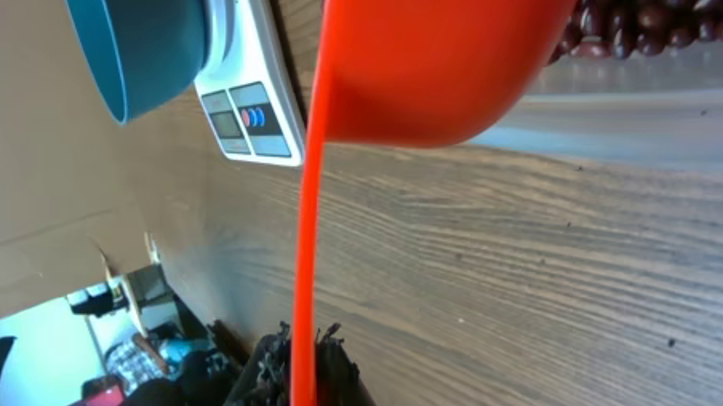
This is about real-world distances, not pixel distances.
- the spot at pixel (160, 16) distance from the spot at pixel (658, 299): 28.0 centimetres.
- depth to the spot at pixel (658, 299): 18.5 centimetres.
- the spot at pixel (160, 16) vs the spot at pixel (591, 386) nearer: The spot at pixel (591, 386).
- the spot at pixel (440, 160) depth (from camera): 25.0 centimetres.
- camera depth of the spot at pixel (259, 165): 44.3 centimetres.
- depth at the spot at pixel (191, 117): 56.9 centimetres.
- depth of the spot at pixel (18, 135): 96.0 centimetres.
